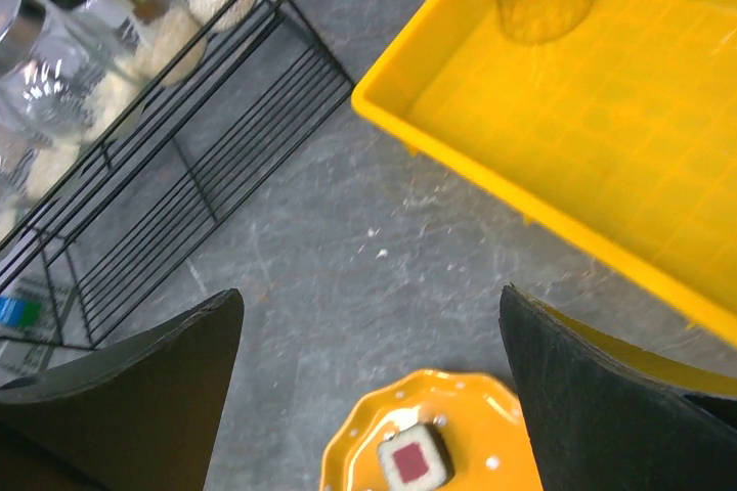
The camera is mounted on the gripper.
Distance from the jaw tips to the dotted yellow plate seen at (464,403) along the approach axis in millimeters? 33
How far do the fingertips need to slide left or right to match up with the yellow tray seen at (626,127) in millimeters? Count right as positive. 199
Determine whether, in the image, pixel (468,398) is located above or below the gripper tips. below
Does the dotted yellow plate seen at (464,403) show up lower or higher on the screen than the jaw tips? lower
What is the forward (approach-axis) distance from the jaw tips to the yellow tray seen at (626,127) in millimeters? 206
